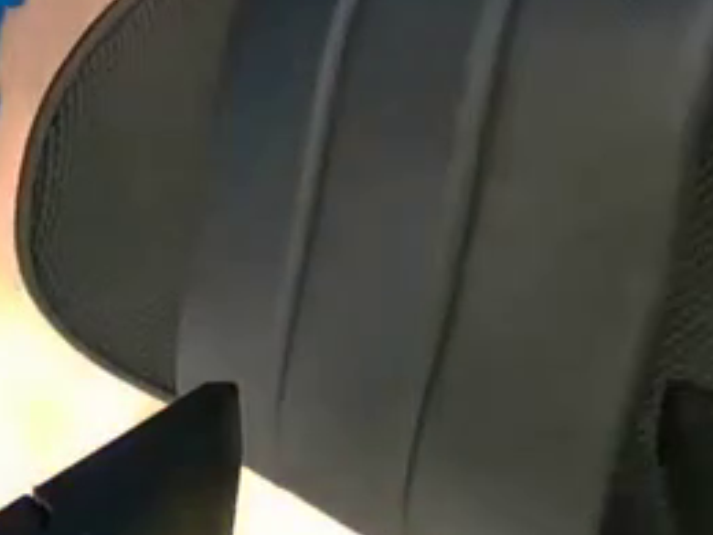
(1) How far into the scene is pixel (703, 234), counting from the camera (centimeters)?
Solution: 14.4 cm
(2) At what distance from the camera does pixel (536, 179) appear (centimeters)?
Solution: 12.6 cm
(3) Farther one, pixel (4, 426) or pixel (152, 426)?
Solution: pixel (4, 426)
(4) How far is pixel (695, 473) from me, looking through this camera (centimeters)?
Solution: 8.6 cm
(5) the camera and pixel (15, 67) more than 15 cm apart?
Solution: yes
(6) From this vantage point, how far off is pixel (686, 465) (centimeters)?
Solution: 8.8 cm
